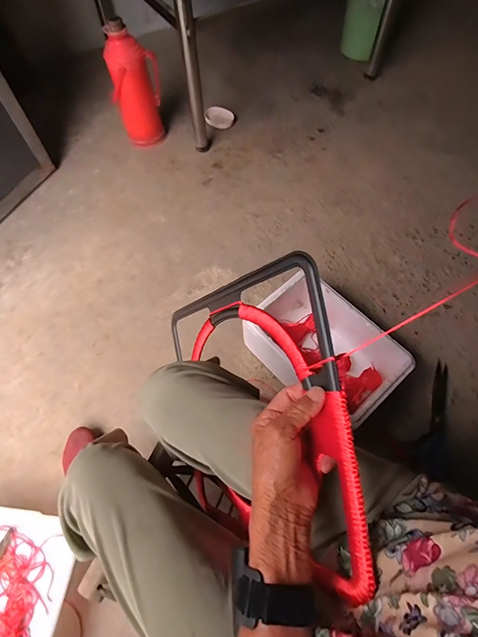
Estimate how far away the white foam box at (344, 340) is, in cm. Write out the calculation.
Edges: (263, 300), (384, 401)
Actual span ≈ 38.0 cm
Span in pixels = √((384 − 263)² + (401 − 300)²) = 158 px
Focal length ≈ 350 px
Distance from the camera = focal length × actual span / span in pixels = 350 × 38.0 / 158 = 84.2 cm
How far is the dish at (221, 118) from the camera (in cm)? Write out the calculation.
Edges: (204, 118), (235, 118)
Actual span ≈ 12.4 cm
Span in pixels = 235 − 204 = 31 px
Distance from the camera = focal length × actual span / span in pixels = 350 × 12.4 / 31 = 140.0 cm
